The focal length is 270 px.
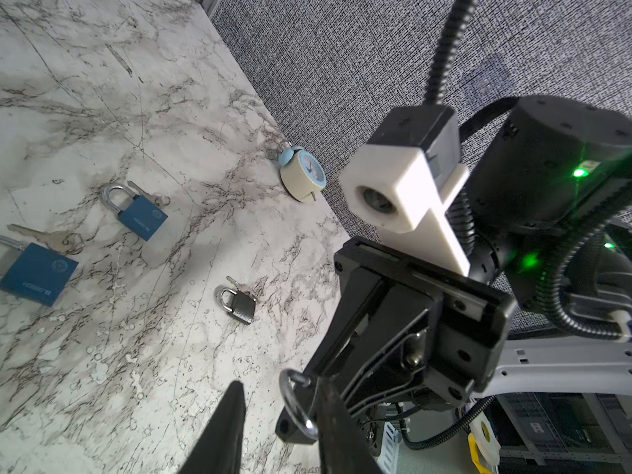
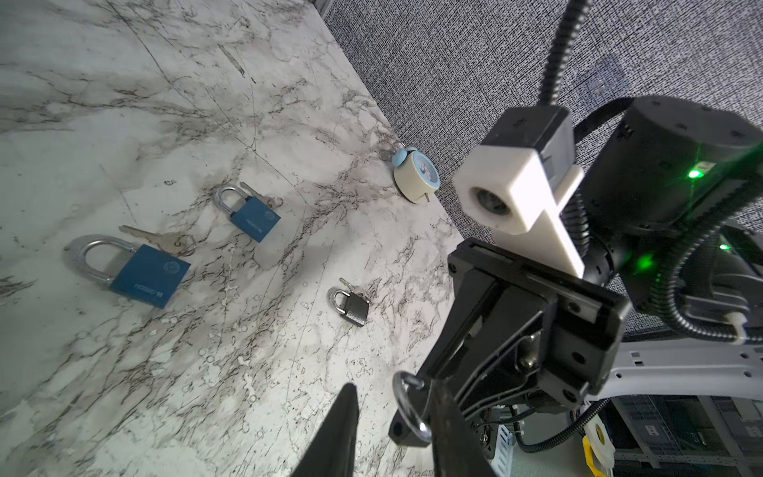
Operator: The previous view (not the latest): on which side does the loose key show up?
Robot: left
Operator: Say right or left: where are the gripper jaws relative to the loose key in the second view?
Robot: right
